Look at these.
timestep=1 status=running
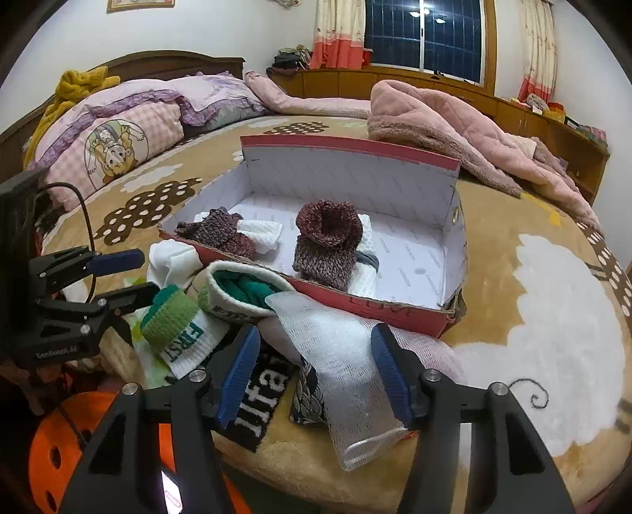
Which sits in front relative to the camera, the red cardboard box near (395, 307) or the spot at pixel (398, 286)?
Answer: the red cardboard box near (395, 307)
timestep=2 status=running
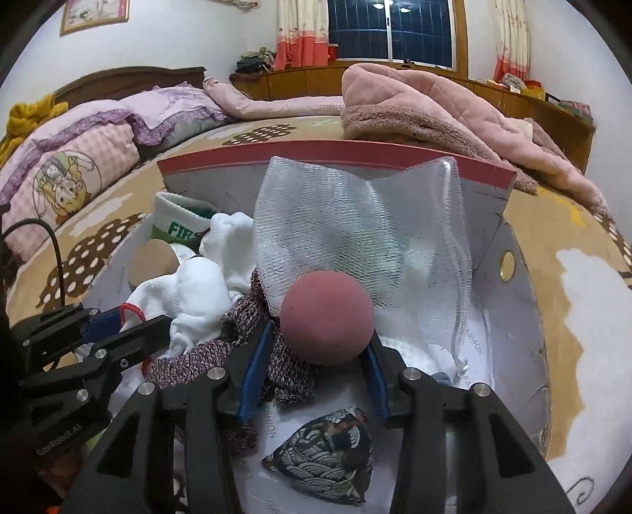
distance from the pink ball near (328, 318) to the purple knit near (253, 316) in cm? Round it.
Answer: roughly 5 centimeters
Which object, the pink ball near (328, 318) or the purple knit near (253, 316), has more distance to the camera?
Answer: the purple knit
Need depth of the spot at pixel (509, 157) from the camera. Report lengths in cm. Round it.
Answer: roughly 32 centimeters
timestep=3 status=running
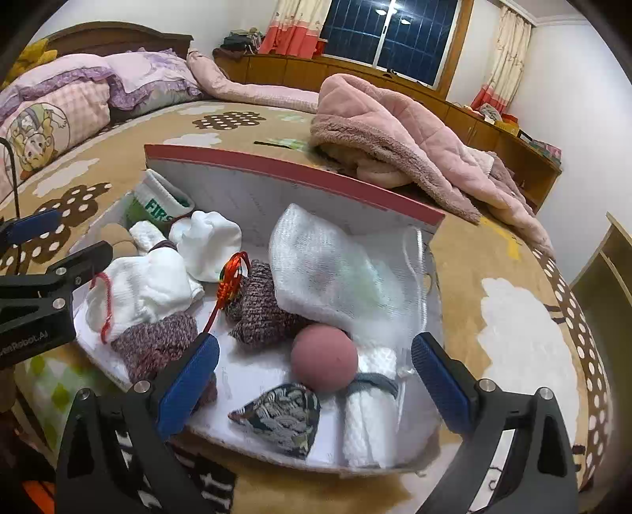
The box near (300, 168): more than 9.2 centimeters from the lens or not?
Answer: yes
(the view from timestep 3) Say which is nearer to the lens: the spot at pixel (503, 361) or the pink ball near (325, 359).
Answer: the pink ball near (325, 359)
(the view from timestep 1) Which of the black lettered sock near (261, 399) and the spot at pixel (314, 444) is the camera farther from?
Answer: the black lettered sock near (261, 399)
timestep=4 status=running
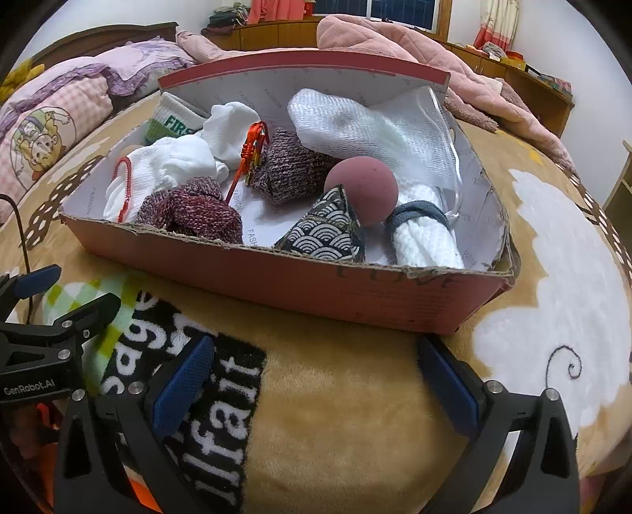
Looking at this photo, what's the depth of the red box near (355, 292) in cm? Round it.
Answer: roughly 9 centimeters
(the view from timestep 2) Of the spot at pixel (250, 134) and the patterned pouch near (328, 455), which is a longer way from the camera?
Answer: the spot at pixel (250, 134)
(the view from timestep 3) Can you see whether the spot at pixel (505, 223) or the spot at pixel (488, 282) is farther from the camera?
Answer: the spot at pixel (505, 223)
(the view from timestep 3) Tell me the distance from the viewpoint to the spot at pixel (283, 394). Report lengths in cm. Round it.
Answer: roughly 12 centimeters
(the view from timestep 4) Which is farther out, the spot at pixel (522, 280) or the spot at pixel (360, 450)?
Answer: the spot at pixel (522, 280)
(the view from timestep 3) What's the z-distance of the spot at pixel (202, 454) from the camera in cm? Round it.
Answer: roughly 10 centimeters
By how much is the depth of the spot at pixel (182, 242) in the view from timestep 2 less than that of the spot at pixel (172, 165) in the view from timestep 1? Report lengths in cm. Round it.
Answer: 40 centimeters
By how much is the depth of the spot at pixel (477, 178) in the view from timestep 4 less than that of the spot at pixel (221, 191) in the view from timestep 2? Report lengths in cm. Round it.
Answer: 7 centimeters
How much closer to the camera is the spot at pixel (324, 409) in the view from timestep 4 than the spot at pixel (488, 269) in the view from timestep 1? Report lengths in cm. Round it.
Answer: 12 centimeters
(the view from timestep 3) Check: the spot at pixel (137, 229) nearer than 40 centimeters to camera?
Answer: yes
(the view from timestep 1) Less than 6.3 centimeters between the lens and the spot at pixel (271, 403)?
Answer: no
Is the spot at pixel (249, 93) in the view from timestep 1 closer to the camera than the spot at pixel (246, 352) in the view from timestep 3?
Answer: no
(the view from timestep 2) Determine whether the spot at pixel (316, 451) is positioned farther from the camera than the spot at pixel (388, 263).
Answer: no
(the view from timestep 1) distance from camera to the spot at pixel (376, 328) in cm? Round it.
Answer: roughly 11 centimeters
